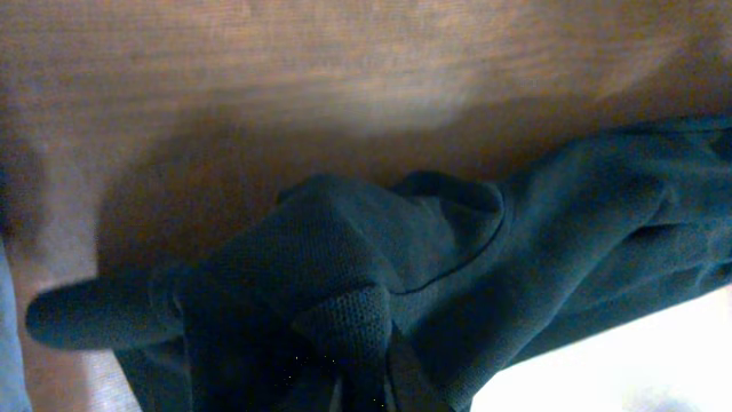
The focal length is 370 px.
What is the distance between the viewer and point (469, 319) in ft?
0.722

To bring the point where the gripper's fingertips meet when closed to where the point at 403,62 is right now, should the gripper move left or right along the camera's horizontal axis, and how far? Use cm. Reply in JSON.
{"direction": "right", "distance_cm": 2.2}

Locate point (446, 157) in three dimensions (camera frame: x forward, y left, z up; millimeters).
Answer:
(233, -50, 31)

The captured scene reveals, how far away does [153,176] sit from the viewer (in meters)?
0.175

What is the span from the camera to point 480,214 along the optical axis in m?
0.219

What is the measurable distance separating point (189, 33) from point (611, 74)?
283mm

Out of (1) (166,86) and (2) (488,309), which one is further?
(2) (488,309)

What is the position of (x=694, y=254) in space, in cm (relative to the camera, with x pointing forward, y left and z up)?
(30.4, -27.1, -3.9)

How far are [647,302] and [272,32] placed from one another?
0.358 meters

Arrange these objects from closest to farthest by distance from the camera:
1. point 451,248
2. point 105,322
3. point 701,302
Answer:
point 105,322 < point 451,248 < point 701,302

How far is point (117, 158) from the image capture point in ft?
0.553

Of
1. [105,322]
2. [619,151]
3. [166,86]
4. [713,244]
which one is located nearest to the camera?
[105,322]

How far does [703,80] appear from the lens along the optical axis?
1.028 ft

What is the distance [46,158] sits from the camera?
6.26 inches

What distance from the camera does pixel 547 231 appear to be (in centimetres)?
24.1

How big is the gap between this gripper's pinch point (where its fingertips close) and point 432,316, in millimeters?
124

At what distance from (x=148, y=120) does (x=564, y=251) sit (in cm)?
25.0

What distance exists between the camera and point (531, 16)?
0.238m

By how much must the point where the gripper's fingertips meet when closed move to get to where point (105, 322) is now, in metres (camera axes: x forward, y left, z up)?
(0.054, 0.105, -0.013)

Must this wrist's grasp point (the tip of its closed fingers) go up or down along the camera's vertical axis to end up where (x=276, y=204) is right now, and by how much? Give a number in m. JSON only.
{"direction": "up", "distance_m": 0.035}

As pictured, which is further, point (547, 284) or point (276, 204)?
point (547, 284)

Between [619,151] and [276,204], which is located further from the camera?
[619,151]

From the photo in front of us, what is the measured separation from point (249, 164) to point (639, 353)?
15.50 inches

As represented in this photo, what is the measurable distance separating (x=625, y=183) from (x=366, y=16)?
8.28 inches

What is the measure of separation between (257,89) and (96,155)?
78 mm

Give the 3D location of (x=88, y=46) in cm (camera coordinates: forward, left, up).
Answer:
(15.7, 11.9, 6.9)

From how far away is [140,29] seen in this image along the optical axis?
163 millimetres
